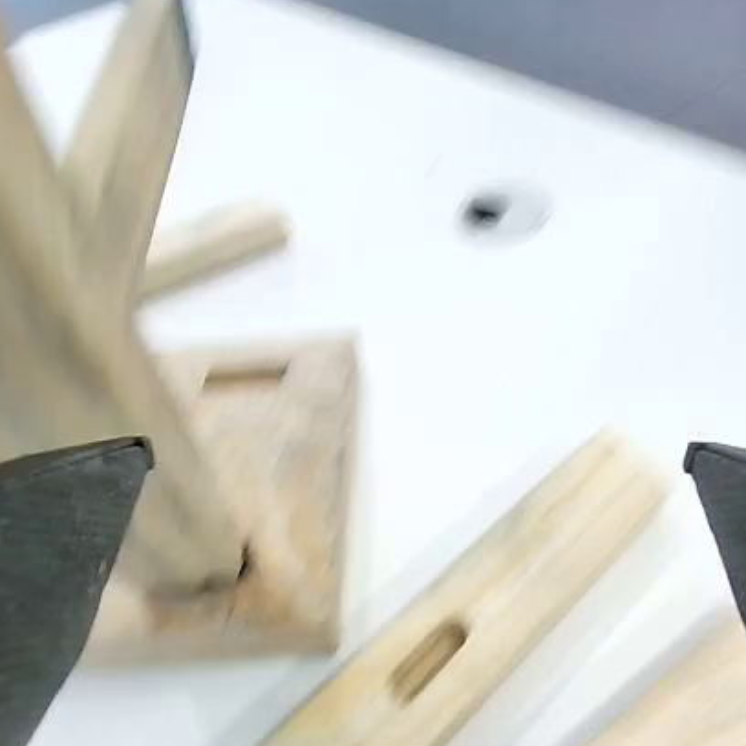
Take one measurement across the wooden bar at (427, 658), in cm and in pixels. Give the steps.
Physical size ≈ 3.7 cm
Opposite edges: (393, 622), (475, 709)
Size in the image = √((475 − 393)² + (709 − 622)²) = 120 px
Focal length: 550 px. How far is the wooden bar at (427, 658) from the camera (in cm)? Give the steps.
Depth = focal length × physical size / size in the image = 550 × 3.7 / 120 = 17.0 cm
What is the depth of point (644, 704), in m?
0.169
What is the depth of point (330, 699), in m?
0.175
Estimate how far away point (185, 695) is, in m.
0.193
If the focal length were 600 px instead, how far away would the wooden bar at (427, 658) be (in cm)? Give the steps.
Depth = focal length × physical size / size in the image = 600 × 3.7 / 120 = 18.5 cm
